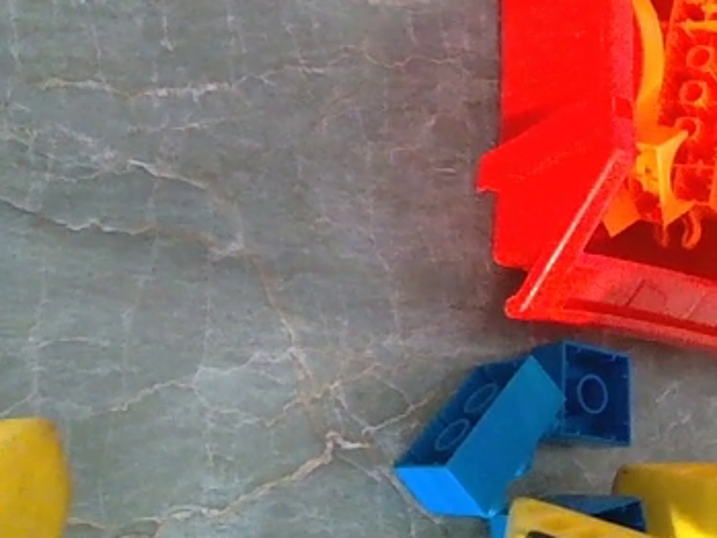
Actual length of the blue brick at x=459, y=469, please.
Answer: About 0.055 m.
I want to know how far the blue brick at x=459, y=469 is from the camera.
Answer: About 0.231 m.
